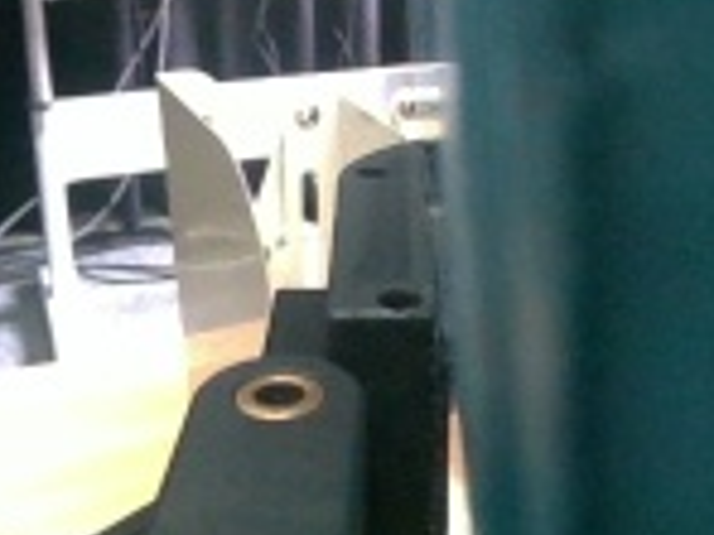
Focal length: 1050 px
[request] Of the spot at pixel (2, 339) and the spot at pixel (344, 315), which has the smaller depth?
[reply] spot at pixel (344, 315)
[request] I'd like the distance from the camera to the spot at pixel (50, 354). (Unit: centimetres) Leave out the unit.
[reply] 180
[request] So how far away from us is the spot at pixel (94, 330) in this picture (centimetres)? Leave out the unit.
[reply] 185
[request] what depth is the spot at pixel (287, 36) at
(Unit: centimetres) Leave out the unit.
[reply] 212
[request] Tell me if the spot at pixel (55, 7) is nearer to the camera than 83 centimeters. Write 1 for yes and 0 for no.
[reply] 0
[request] Estimate depth: the spot at pixel (147, 161). (Unit: centimetres) Leave out the unit.
[reply] 195
[request] Compute the norm of the vector from the spot at pixel (2, 339) to the spot at pixel (344, 315). (Unit: centimetres) Leave out the unit.
[reply] 186
